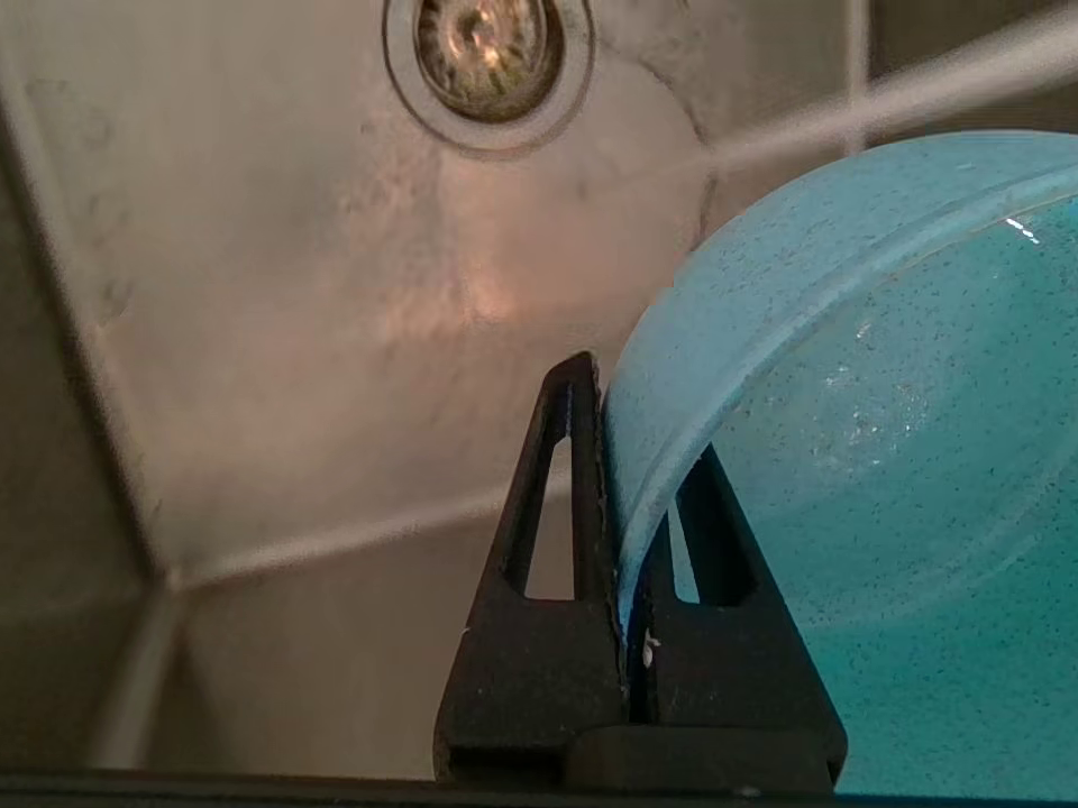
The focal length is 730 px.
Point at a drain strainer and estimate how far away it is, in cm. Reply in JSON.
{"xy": [487, 57], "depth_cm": 40.6}
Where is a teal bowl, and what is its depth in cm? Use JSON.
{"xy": [1002, 497], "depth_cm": 18.2}
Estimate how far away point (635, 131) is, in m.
0.44
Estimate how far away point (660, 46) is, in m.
0.43
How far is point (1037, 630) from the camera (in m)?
0.17
